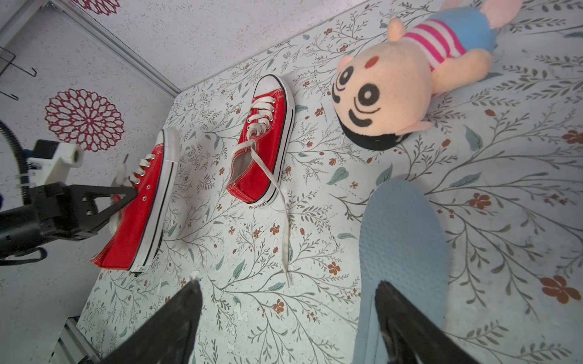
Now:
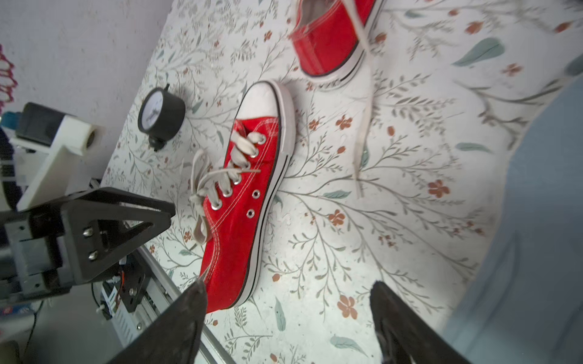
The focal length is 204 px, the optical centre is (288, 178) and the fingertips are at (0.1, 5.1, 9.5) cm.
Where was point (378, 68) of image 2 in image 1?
[289, 189]
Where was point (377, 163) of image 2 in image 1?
[298, 256]
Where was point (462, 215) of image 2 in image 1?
[349, 285]
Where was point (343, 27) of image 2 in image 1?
[259, 175]
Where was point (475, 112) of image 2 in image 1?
[342, 213]
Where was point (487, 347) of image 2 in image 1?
out of view
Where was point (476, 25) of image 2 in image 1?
[333, 160]
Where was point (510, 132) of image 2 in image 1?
[361, 223]
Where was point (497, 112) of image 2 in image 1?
[352, 211]
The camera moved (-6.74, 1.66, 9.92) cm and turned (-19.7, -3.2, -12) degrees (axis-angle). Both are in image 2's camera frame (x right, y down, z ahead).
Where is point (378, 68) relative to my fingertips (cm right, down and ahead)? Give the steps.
In image 1: (289, 189)
Lens distortion: small
Without the rotation = (289, 189) rotated by (19.7, 3.2, 12) degrees = (306, 119)
Disparity in x = 306 − 378 = -72 px
Pixels from centre = 306 − 288 = 18 px
Depth = (focal length × move right − pixels from centre × move ahead) / disparity = (204 × (-6.74) − 18 × 9.92) / (-72) = (-1374.96 − 178.56) / (-72) = -1553.52 / (-72) = 21.6 cm
Right of the camera ≈ 9.4 cm
Down from the camera ≈ -10.9 cm
From the fingertips = (right, down, depth) − fingertips = (9.4, -10.9, 21.6) − (0.1, 5.1, 9.5) = (9.3, -16.0, 12.1) cm
If I closed now, would that point be between the fingertips? no
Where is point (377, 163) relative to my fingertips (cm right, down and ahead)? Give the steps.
In image 1: (298, 256)
Lens distortion: small
Without the rotation = (298, 256) rotated by (19.7, 3.2, 12) degrees = (300, 184)
Disparity in x = 300 − 377 = -77 px
Pixels from centre = 300 − 288 = 12 px
Depth = (focal length × move right − pixels from centre × move ahead) / disparity = (204 × (-6.74) − 12 × 9.92) / (-77) = (-1374.96 − 119.04) / (-77) = -1494 / (-77) = 19.4 cm
Right of the camera = (x − centre x) × depth / focal length = (377 − 288) × 19.4 / 204 = 8.5 cm
Down from the camera = (y − centre y) × depth / focal length = (163 − 178) × 19.4 / 204 = -1.4 cm
From the fingertips = (right, down, depth) − fingertips = (8.5, -1.4, 19.4) − (0.1, 5.1, 9.5) = (8.4, -6.5, 9.9) cm
If I closed now, would that point be between the fingertips? no
